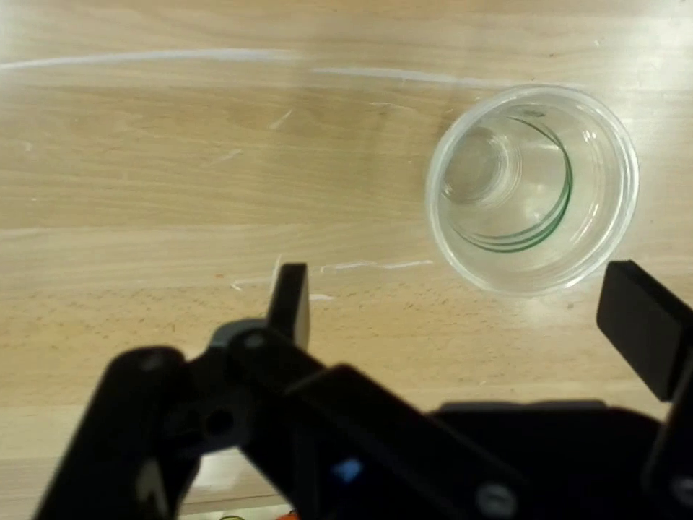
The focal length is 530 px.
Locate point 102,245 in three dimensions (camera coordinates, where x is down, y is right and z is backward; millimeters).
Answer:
(-9, -161, -359)

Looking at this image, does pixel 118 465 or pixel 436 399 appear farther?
pixel 436 399

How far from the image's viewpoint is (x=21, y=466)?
404 millimetres

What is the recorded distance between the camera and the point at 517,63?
0.33m

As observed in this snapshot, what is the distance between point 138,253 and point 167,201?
4.2cm

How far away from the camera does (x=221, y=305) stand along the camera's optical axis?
0.37m

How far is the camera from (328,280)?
36.7 centimetres

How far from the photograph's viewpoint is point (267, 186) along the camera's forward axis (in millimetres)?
350

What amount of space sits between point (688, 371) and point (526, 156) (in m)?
0.27

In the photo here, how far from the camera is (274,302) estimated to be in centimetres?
13.2

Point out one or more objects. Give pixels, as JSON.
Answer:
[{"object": "layered rims", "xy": [627, 191]}]

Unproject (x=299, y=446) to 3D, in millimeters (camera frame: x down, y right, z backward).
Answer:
(33, -8, -95)

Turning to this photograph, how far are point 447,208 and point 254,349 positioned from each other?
0.863 ft

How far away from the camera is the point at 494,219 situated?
13.97 inches

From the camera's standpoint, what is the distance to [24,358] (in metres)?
0.38

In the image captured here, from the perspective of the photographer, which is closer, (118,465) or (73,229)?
(118,465)

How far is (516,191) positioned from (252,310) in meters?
0.20
